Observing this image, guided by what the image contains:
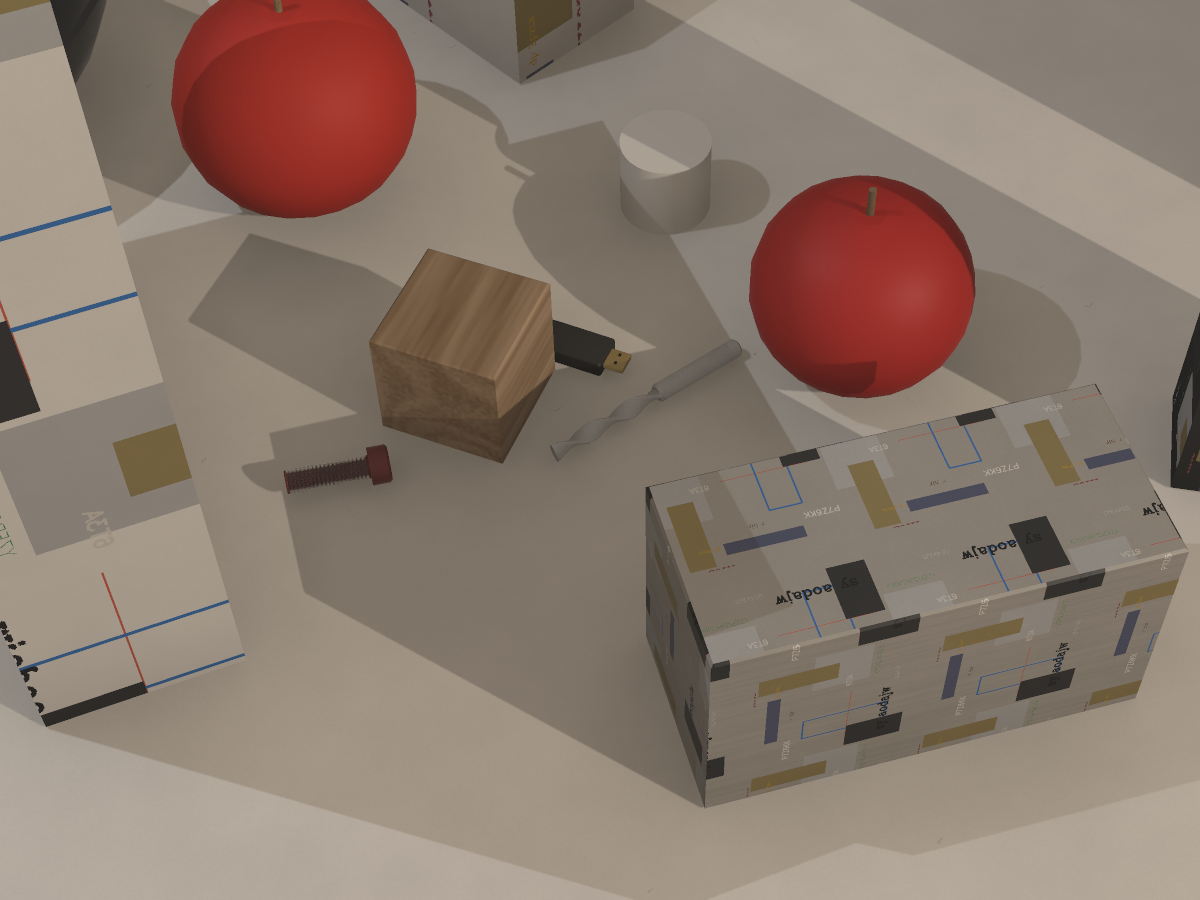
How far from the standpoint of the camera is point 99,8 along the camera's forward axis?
0.696 m

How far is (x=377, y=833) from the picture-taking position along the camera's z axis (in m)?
0.566

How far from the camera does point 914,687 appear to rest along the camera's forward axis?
54.6 centimetres

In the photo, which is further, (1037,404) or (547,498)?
(547,498)

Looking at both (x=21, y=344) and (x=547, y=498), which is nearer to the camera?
(x=21, y=344)

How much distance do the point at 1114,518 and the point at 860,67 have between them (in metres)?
0.280

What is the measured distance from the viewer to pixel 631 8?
0.780 metres

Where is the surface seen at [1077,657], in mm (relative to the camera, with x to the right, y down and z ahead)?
(133, 58, 558)

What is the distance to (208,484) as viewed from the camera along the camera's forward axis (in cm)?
64.3

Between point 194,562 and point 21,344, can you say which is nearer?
point 21,344

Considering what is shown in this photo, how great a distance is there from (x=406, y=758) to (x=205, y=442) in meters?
0.138

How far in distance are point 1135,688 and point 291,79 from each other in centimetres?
32.8

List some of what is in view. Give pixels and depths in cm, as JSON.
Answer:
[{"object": "bolt", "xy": [348, 470], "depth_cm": 63.5}]

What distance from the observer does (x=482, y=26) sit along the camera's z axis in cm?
75.2

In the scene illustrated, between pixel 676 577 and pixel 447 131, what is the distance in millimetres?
273

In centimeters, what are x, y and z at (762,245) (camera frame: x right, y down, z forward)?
(5.2, -6.5, 63.7)

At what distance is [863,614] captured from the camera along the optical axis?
51.7 centimetres

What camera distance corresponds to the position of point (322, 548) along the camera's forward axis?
62.7 cm
